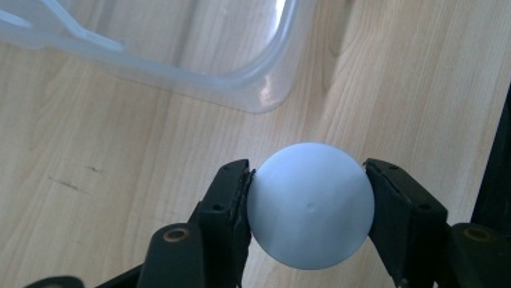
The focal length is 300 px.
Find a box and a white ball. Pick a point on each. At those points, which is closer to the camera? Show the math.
Box: at (214, 50), depth ≈ 24.0 cm
White ball: at (311, 194), depth ≈ 8.9 cm
Depths: 8.9 < 24.0
Closer to the camera: white ball
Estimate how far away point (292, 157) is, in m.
0.09
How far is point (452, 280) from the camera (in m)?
0.07
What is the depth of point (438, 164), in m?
0.22
